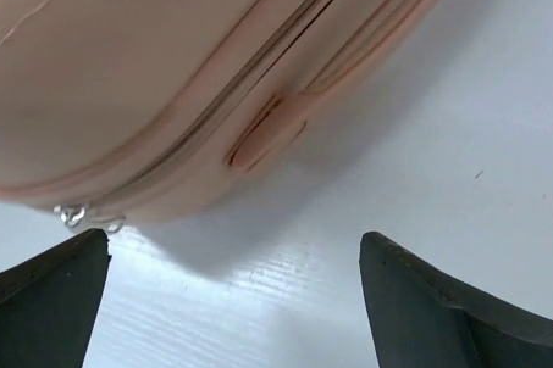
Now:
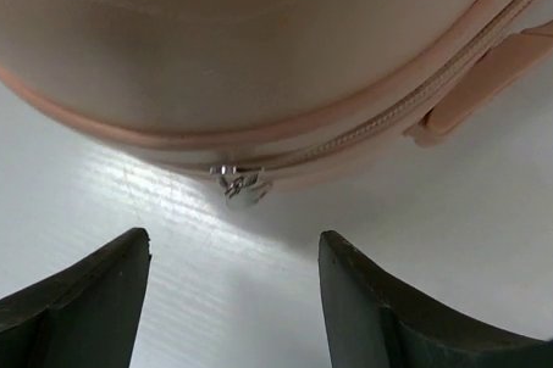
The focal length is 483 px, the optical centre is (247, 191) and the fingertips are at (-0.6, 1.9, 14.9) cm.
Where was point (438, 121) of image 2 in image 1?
[239, 161]
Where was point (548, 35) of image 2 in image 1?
[314, 93]
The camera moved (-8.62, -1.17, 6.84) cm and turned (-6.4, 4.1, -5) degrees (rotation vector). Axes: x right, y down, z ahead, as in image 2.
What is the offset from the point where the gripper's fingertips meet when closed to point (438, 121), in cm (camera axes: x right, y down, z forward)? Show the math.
Same point in image 1: (239, 161)
Lens distortion: small
With the camera's turn undone = (239, 161) rotated by (6.4, -4.1, 5) degrees = (209, 104)
Parallax in x = 209 − 438 = -229 px
Pixels from centre = 209 − 247 = -38 px
Depth = (focal length × move right − pixels from centre × move ahead) / parallax = (483 × (-8.62) − (-38) × 6.84) / (-229) = (-4163.46 − (-259.92)) / (-229) = -3903.54 / (-229) = 17.0 cm
Right of the camera = (x − centre x) × depth / focal length = (438 − 247) × 17.0 / 483 = 6.7 cm
Down from the camera = (y − centre y) × depth / focal length = (121 − 191) × 17.0 / 483 = -2.5 cm
From the fingertips = (right, down, depth) − fingertips = (6.7, -2.5, 17.0) − (-0.6, 1.9, 14.9) = (7.3, -4.4, 2.1) cm
Would closing now pinch that exact spot? no
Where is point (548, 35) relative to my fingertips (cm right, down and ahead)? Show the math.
Same point in image 1: (314, 93)
Lens distortion: small
With the camera's turn undone = (314, 93) rotated by (6.4, -4.1, 5) degrees = (291, 41)
Parallax in x = 291 − 548 = -257 px
Pixels from centre = 291 − 247 = 44 px
Depth = (focal length × move right − pixels from centre × move ahead) / parallax = (483 × (-8.62) − 44 × 6.84) / (-257) = (-4163.46 − 300.96) / (-257) = -4464.42 / (-257) = 17.4 cm
Right of the camera ≈ 11.1 cm
Down from the camera ≈ -5.8 cm
From the fingertips = (right, down, depth) − fingertips = (11.1, -5.8, 17.4) − (-0.6, 1.9, 14.9) = (11.7, -7.7, 2.5) cm
Would closing now pinch that exact spot? no
